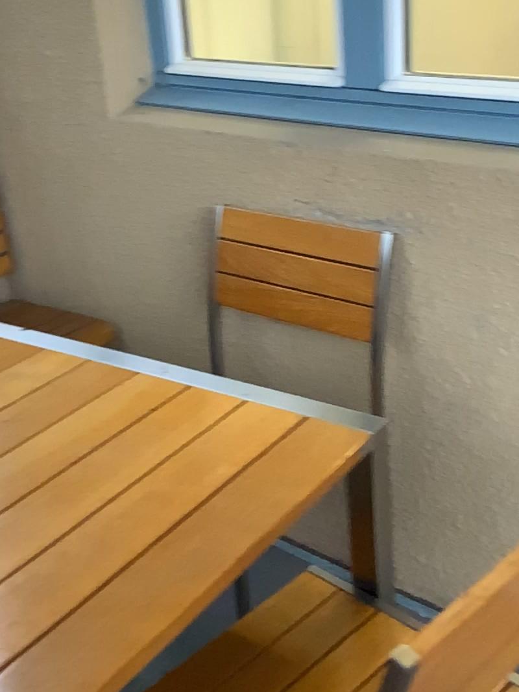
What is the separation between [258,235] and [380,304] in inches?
11.2

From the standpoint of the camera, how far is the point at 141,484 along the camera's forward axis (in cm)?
142

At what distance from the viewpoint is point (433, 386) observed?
2.06 m

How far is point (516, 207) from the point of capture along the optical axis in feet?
5.90

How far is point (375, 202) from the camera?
199 centimetres

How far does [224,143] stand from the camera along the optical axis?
222 cm

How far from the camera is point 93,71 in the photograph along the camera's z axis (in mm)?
2388

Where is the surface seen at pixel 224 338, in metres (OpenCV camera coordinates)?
(-0.08, -0.02, 2.36)

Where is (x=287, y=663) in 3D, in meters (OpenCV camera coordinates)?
(0.04, 0.45, 1.50)

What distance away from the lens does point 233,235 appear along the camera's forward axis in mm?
2160

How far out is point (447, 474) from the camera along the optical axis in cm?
213

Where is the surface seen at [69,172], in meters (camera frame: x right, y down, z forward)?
(-0.48, -0.44, 2.59)

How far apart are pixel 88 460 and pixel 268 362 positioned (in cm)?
88

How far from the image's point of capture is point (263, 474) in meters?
1.42
